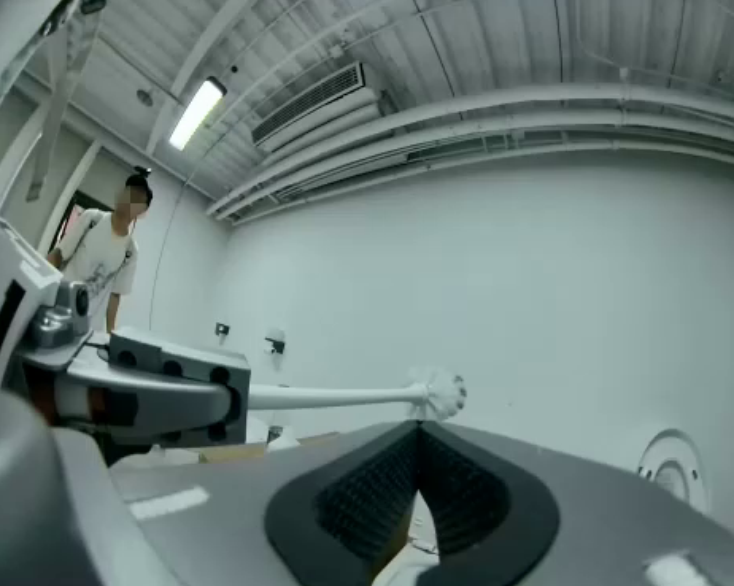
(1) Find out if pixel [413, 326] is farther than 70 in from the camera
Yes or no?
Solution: no
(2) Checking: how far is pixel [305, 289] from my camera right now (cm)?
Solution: 191
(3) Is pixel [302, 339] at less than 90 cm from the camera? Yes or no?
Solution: no
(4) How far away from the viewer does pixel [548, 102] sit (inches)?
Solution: 38
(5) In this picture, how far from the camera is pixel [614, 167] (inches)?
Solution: 32
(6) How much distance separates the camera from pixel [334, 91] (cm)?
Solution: 131
